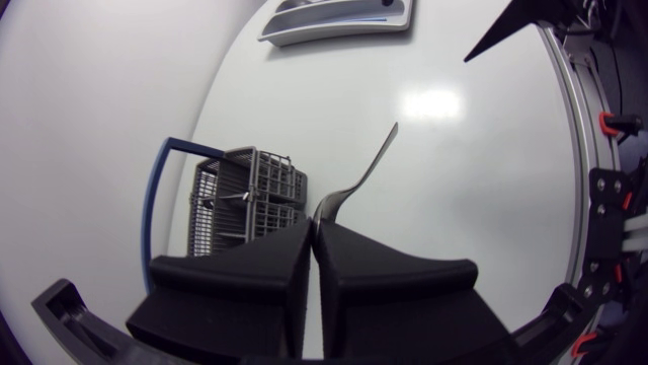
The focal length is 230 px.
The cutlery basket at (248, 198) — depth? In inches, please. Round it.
I'd estimate 10 inches.
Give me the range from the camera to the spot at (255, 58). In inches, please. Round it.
22 inches from the camera.
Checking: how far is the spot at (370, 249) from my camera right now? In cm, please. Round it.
6 centimeters, roughly.
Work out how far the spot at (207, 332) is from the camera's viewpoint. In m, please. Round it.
The camera is 0.03 meters from the spot at (207, 332).
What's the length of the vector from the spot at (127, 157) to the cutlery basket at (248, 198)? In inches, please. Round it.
Best guess: 20 inches.
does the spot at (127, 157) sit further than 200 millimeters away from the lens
Yes
